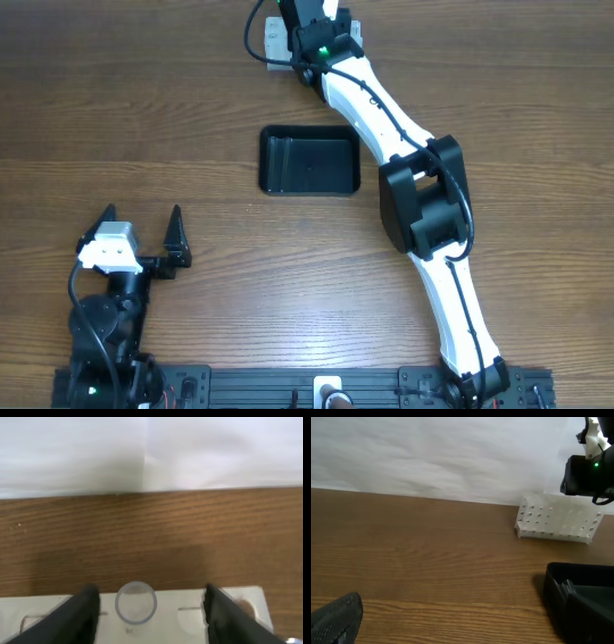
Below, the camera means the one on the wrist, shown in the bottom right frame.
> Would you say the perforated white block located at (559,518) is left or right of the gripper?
right
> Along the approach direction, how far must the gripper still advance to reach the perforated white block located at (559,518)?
approx. 0.363 m
